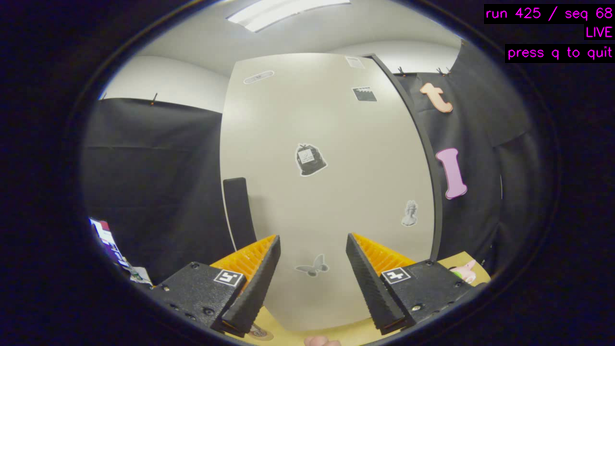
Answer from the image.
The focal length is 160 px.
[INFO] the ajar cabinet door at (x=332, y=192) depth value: 265mm
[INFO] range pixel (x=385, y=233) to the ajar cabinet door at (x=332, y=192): 137mm
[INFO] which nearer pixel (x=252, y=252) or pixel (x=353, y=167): Pixel (x=252, y=252)
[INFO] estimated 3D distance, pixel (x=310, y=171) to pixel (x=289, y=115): 140mm
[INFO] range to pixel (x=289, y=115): 292mm
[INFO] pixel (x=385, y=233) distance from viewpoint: 245mm
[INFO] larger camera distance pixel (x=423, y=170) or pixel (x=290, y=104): Pixel (x=290, y=104)
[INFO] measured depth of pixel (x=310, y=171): 273mm
